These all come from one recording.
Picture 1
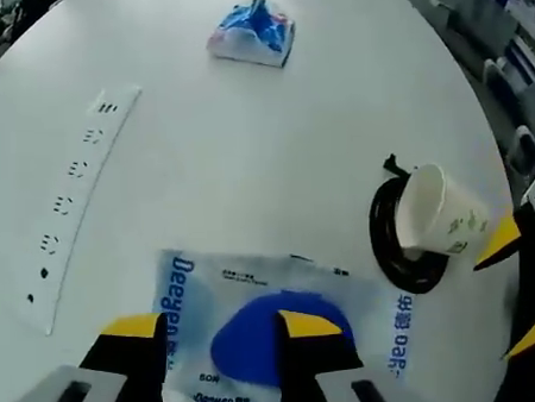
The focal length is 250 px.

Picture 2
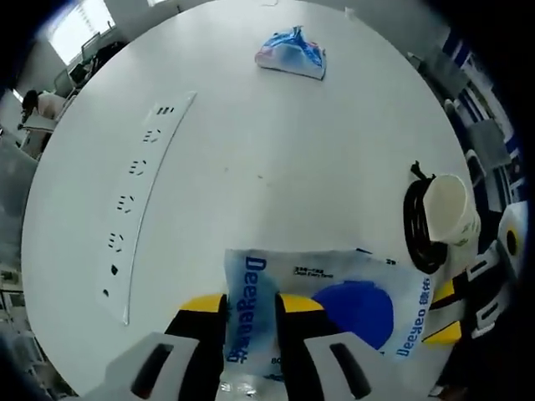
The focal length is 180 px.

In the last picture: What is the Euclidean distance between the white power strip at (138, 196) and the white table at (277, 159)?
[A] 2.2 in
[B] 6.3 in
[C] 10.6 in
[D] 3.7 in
B

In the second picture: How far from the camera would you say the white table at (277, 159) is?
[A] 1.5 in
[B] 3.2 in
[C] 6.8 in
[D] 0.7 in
C

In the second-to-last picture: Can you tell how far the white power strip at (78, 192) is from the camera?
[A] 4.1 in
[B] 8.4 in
B

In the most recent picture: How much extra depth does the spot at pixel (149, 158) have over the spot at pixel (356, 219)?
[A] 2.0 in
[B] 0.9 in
B

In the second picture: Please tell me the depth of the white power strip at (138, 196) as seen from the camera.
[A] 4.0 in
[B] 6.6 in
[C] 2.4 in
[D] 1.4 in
B

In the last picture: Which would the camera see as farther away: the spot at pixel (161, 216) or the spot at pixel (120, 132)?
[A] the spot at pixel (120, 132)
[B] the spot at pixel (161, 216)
A

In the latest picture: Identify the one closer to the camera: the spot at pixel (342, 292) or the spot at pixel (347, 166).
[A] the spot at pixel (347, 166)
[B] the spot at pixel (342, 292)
B

